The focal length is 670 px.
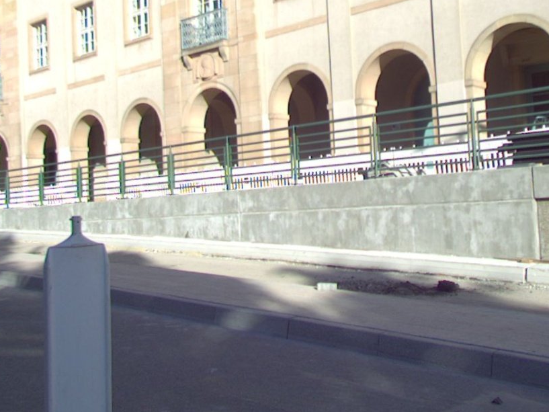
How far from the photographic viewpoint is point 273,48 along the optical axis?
2071 centimetres

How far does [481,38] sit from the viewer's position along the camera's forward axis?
1617 cm

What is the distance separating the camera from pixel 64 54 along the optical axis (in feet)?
90.8

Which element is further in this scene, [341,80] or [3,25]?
[3,25]

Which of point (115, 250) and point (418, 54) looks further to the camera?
point (418, 54)

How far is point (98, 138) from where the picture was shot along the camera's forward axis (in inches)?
1237

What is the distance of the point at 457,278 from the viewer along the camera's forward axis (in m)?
10.6

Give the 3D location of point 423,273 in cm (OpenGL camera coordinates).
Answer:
(245, -108, -1106)

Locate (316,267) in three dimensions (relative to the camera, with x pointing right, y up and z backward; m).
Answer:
(0.78, -1.09, -12.39)

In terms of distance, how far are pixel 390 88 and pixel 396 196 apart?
387 inches

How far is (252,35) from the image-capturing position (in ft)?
68.9

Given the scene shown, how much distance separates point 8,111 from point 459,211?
2470cm

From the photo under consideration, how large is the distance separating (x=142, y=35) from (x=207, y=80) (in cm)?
435

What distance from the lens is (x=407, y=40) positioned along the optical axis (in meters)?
17.5

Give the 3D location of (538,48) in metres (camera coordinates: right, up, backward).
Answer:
(7.23, 4.19, -17.96)

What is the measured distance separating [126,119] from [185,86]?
350 centimetres

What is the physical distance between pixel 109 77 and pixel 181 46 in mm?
4122

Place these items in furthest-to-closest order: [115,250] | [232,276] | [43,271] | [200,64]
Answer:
[200,64], [115,250], [232,276], [43,271]

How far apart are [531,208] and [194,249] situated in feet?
24.1

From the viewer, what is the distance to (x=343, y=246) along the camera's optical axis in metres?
12.9

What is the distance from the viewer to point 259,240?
14403mm

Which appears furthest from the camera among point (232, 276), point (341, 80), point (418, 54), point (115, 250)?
point (418, 54)

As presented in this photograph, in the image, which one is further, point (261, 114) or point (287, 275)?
point (261, 114)
